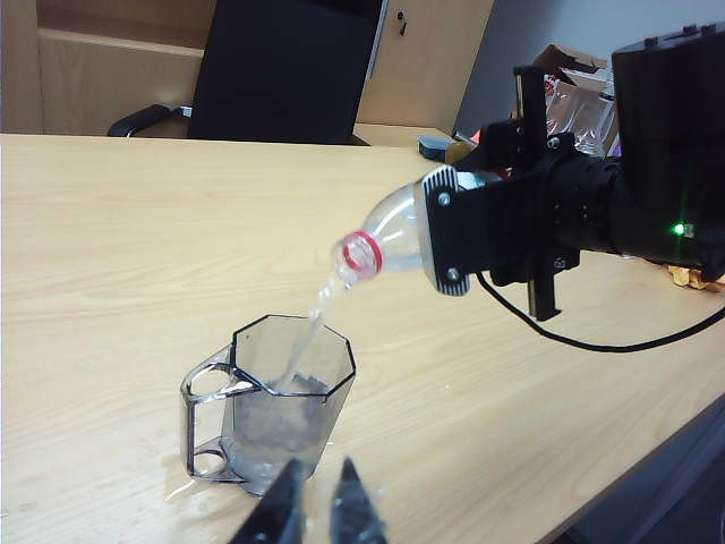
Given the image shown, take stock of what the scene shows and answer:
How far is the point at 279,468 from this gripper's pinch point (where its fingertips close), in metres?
0.261

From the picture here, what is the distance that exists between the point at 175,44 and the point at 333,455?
1.357 m

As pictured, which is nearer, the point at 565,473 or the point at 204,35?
the point at 565,473

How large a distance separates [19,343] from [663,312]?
81.4cm

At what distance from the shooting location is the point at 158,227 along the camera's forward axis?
61.7cm

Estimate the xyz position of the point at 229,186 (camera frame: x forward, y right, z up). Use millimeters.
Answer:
(773, -214, 131)

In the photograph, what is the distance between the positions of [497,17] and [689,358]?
6.518 ft

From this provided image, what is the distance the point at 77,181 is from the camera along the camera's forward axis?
26.04 inches

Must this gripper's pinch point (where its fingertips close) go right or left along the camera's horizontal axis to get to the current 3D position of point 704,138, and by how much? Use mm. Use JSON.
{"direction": "right", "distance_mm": 163}

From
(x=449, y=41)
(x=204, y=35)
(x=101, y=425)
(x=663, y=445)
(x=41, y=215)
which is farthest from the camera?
(x=449, y=41)

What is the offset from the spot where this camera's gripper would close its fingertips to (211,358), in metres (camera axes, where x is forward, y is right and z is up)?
(0.217, -0.088, -0.014)

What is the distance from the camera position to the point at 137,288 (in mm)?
508

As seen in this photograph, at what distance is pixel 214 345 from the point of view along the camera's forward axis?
1.532 ft

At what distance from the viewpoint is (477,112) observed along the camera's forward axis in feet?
7.779

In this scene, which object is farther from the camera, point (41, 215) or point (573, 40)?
point (573, 40)

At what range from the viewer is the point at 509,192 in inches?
12.37

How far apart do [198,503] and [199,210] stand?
1.427 ft

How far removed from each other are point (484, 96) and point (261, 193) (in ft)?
5.976

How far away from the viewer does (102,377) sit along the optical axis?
1.321ft

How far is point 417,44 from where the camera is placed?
2063mm

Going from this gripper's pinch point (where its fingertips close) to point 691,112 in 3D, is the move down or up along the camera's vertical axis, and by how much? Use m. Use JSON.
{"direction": "up", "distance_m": 0.111}

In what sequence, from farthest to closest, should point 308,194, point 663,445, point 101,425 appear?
point 308,194 → point 663,445 → point 101,425

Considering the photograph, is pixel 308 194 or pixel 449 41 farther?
pixel 449 41

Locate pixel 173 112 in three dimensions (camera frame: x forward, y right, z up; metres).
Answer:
(1.403, -0.538, 0.436)

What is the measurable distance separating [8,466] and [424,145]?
1033 mm

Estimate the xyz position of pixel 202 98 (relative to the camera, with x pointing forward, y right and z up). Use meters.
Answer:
(1.381, -0.454, 0.469)

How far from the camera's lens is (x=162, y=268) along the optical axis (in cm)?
55.0
